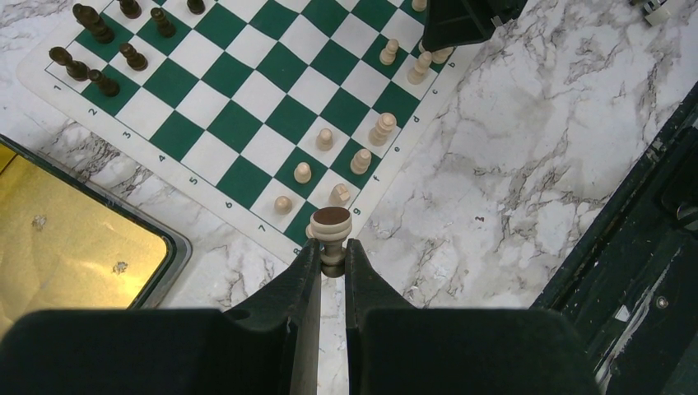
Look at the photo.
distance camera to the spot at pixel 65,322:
1.3 inches.
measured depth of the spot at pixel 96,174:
12.2 inches.
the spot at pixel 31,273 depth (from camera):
11.4 inches.
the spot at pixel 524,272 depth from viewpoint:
13.7 inches.
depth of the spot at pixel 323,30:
14.0 inches.
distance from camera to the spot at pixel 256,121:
13.1 inches.
